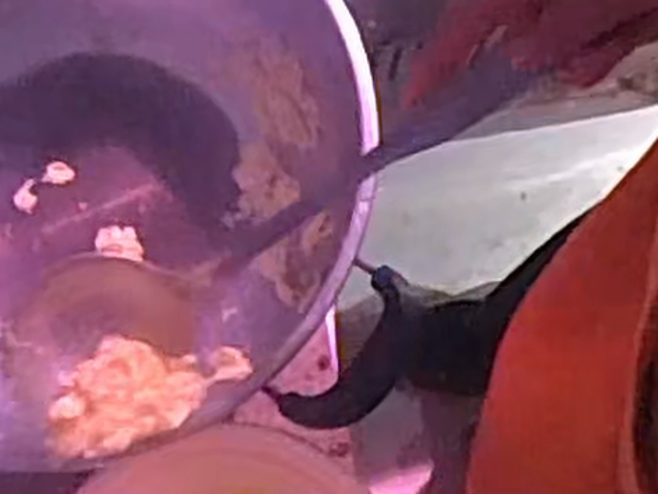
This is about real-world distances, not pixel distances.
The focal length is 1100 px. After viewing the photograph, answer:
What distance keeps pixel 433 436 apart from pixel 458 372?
75 mm

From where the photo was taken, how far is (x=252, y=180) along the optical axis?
662 mm

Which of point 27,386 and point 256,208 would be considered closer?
point 27,386

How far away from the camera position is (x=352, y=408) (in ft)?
3.976

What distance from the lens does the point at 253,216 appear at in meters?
0.659

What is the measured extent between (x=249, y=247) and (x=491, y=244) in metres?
0.694

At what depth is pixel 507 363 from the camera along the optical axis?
2.293 ft

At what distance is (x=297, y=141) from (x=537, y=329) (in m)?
0.183

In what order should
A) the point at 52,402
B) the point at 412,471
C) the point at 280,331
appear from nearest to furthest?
the point at 52,402
the point at 280,331
the point at 412,471

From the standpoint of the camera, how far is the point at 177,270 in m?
0.657

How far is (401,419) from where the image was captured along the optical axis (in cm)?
121.0

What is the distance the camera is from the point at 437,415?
47.78 inches

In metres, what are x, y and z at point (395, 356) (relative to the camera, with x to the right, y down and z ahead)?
(0.073, 0.122, 1.219)

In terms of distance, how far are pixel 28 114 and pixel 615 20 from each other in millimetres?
411

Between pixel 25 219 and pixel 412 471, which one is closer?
pixel 25 219

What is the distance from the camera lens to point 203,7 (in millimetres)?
677

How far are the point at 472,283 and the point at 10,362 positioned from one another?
797 mm

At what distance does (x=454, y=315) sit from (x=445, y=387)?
0.263 ft

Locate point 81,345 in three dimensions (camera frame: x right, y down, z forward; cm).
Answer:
(-12.1, 4.8, 53.0)

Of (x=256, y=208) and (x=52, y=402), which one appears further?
(x=256, y=208)

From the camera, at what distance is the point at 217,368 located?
569 millimetres

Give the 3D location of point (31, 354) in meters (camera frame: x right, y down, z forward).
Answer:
(-0.143, 0.051, 0.520)

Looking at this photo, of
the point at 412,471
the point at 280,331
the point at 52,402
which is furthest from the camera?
the point at 412,471
